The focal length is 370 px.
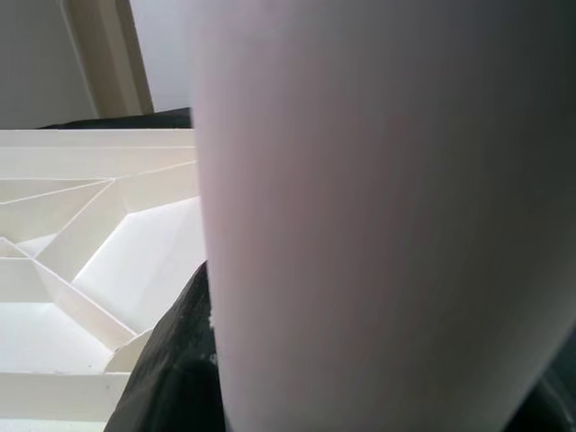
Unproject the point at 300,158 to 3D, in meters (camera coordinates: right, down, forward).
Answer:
(0.002, -0.007, 0.050)

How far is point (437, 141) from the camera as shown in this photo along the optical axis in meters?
0.04

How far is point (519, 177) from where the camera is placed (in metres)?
0.05

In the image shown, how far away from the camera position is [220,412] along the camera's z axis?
0.06 m

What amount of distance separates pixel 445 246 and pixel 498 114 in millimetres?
18

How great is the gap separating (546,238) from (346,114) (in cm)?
3.5

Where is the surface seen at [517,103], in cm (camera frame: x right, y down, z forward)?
(2.8, -1.3, 4.4)

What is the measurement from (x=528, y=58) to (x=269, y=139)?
33mm

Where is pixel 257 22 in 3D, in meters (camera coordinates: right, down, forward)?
(-0.004, -0.024, 0.047)

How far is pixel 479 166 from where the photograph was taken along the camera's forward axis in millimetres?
47

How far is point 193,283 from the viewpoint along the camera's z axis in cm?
7.8

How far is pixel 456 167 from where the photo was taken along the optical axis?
4.7 centimetres

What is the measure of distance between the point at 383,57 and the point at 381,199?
0.02 metres

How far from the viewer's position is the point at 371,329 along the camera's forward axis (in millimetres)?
57

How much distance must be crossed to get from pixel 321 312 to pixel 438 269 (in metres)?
0.02

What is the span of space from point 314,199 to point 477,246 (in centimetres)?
2.4

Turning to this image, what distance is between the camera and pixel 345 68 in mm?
45

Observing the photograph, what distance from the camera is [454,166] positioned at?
0.152 ft
